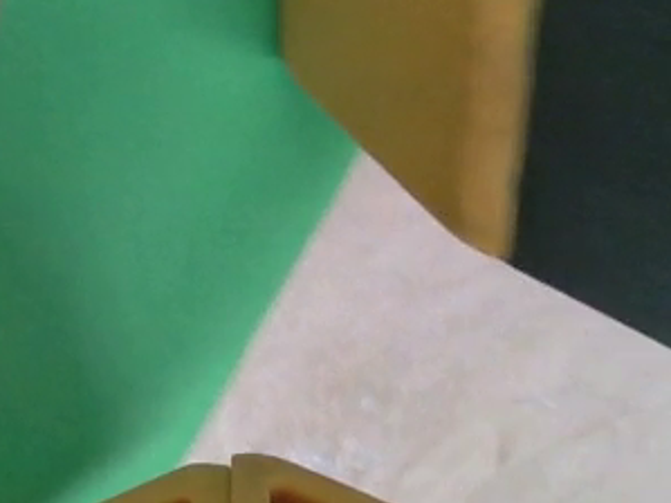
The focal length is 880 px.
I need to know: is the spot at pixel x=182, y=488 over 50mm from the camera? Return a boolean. True
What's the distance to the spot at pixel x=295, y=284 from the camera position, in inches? 4.9in
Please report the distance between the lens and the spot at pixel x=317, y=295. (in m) 0.128m
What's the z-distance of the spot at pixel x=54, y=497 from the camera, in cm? 10.4cm
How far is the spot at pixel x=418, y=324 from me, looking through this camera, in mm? 148mm
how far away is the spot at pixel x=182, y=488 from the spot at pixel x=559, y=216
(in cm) 4.4cm
